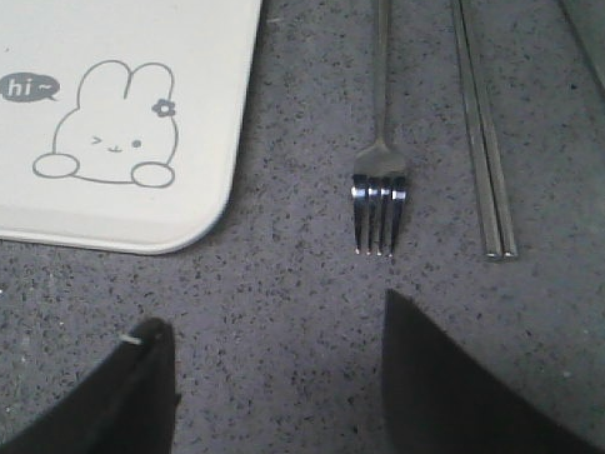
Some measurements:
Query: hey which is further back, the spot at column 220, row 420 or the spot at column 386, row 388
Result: spot at column 220, row 420
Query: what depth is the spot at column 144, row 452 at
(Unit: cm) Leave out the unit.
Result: 9.3
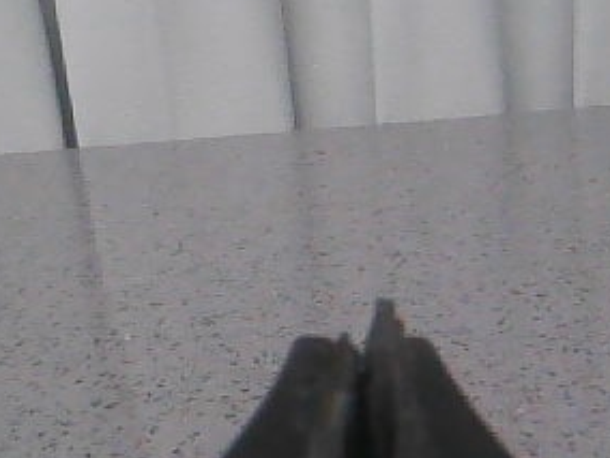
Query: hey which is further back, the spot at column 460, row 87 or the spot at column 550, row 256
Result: spot at column 460, row 87
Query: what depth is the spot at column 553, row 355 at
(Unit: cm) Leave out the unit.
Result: 36.9
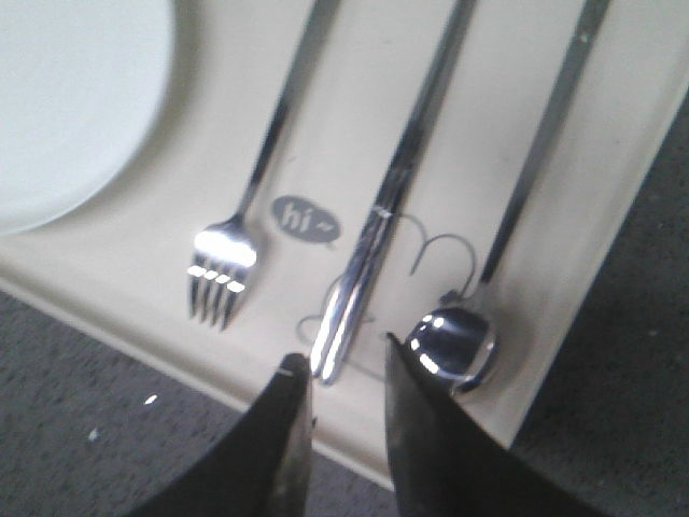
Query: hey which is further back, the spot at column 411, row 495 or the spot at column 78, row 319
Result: spot at column 78, row 319
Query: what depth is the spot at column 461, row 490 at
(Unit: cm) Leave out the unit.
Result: 6.5
